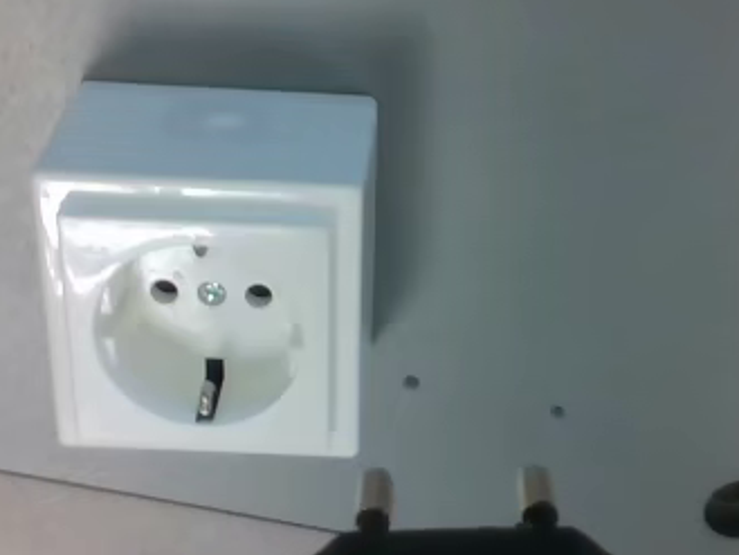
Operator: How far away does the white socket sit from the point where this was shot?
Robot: 25.1 centimeters
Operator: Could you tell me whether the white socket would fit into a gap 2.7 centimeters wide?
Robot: no
